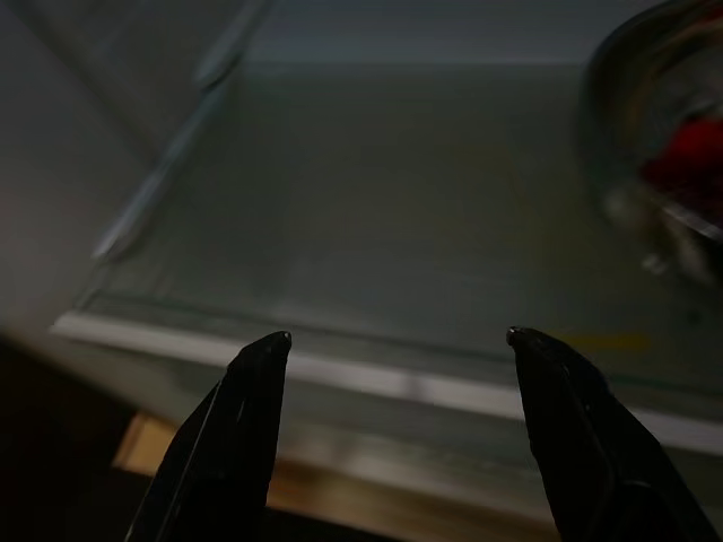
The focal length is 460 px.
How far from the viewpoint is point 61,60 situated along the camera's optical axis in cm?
26.7

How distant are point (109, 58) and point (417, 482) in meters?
0.414

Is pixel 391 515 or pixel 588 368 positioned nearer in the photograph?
pixel 588 368

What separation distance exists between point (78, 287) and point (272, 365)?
0.265 metres

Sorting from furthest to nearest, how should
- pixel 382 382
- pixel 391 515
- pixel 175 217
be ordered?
pixel 391 515 > pixel 175 217 > pixel 382 382

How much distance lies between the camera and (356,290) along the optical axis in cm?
26.4

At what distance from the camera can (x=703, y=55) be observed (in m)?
0.199

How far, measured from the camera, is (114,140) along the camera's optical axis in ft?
1.019

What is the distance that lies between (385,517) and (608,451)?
48.7 centimetres

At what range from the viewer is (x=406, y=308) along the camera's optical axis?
9.78 inches

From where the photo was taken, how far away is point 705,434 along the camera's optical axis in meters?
0.171

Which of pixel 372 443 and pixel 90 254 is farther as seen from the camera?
pixel 372 443

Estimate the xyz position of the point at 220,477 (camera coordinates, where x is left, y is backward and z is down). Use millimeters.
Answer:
(21, -67, 31)

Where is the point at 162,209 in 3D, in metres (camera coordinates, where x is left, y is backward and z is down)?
(0.152, -0.346, -0.042)

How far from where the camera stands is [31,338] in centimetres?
27.6

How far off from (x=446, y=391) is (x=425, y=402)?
0.44 inches

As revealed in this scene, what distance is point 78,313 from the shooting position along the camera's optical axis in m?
0.275

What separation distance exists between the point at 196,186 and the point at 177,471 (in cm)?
32.2

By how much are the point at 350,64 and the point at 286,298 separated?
0.256 meters

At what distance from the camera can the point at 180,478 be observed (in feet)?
0.217

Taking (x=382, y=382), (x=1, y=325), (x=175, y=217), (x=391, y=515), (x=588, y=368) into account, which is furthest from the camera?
(x=391, y=515)

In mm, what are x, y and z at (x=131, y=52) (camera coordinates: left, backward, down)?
(159, -313, -146)

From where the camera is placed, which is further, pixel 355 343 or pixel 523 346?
pixel 355 343
